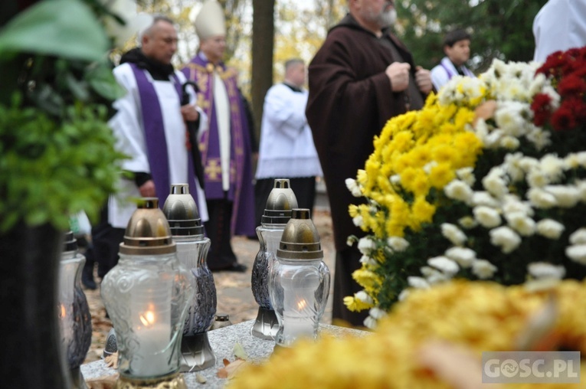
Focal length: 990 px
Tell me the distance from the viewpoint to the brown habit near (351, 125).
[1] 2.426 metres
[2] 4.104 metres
2
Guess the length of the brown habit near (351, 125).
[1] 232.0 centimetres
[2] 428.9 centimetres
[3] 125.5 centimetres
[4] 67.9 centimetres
3
